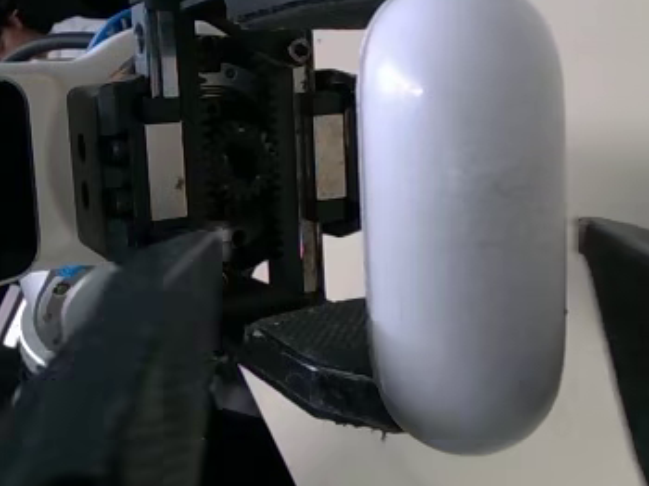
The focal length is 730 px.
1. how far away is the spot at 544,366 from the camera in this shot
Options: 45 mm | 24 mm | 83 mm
83 mm
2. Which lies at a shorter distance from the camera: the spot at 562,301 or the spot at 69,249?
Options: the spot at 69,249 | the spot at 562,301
the spot at 562,301
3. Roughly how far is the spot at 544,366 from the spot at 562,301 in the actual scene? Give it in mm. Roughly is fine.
8 mm
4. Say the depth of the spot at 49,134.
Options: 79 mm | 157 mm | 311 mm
157 mm
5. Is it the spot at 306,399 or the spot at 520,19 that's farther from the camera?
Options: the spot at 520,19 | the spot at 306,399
the spot at 306,399
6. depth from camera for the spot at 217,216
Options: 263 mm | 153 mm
153 mm
